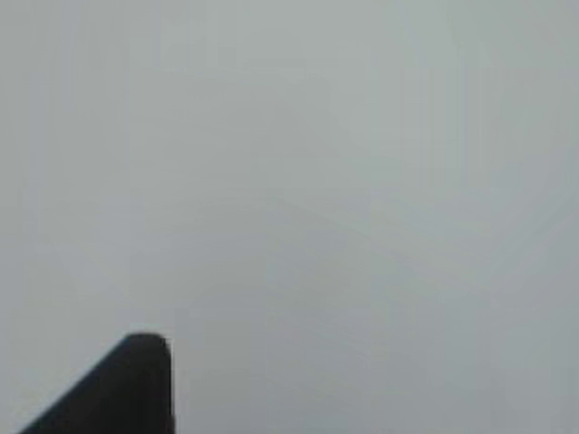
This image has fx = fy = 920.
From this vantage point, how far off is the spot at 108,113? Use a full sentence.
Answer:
The estimated depth of the spot at 108,113 from the camera is 20 inches.
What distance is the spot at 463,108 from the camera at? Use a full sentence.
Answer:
Seen from the camera, the spot at 463,108 lies at a depth of 19 inches.
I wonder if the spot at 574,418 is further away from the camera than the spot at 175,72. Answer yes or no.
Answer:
No
